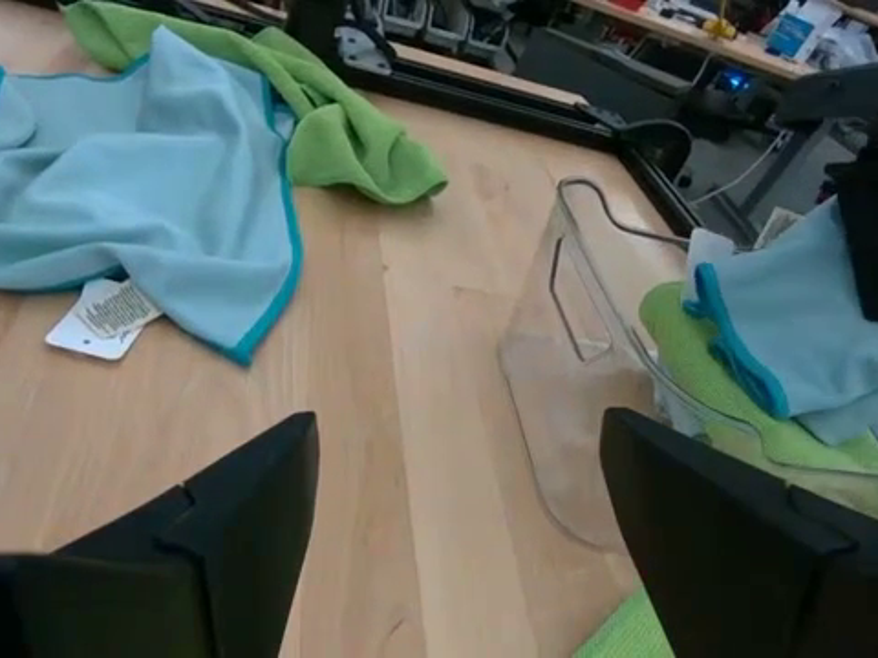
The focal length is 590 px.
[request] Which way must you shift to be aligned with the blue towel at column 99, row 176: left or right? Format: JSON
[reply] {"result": "left"}
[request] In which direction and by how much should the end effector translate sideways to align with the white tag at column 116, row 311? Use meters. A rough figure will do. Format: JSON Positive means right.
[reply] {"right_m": -0.15}
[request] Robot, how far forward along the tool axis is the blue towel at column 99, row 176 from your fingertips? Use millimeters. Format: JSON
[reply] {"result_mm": 259}
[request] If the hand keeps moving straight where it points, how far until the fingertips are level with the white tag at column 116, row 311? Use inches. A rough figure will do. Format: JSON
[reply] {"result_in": 7}
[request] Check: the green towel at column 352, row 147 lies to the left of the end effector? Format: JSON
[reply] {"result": true}
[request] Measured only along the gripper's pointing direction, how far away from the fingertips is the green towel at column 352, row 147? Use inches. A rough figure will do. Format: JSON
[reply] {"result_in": 15}
